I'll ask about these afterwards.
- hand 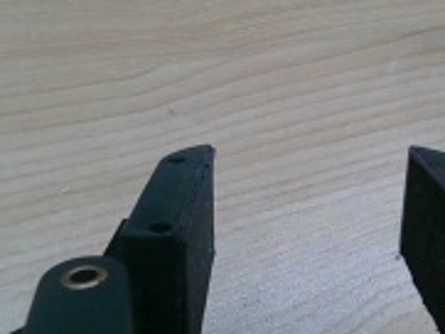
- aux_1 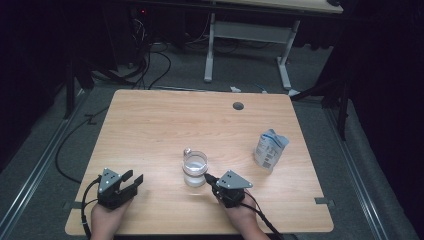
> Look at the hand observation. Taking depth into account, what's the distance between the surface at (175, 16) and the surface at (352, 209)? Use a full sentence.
As the crow flies, the surface at (175, 16) to the surface at (352, 209) is 4.7 in.
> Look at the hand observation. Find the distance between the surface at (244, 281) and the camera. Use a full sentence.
The distance from the camera to the surface at (244, 281) is 5.7 in.
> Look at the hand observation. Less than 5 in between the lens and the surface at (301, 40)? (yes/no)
no
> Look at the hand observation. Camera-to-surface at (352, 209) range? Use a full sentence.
The estimated depth of the surface at (352, 209) from the camera is 6.4 in.
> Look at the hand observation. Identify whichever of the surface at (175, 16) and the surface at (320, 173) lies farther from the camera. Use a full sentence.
Comparing the surface at (320, 173) and the surface at (175, 16), the more distant object is the surface at (175, 16).
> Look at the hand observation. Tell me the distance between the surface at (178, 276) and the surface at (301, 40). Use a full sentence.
As the crow flies, the surface at (178, 276) to the surface at (301, 40) is 6.7 in.
